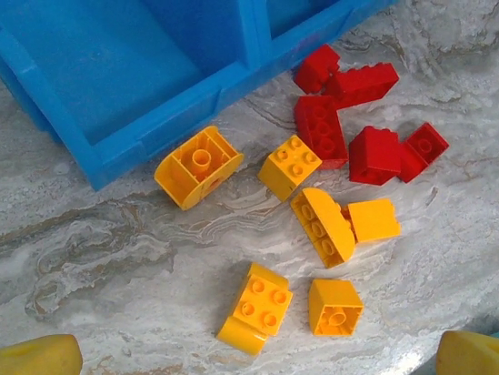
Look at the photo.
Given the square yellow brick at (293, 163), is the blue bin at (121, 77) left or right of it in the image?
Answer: left
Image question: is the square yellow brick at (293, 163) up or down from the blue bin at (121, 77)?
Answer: down
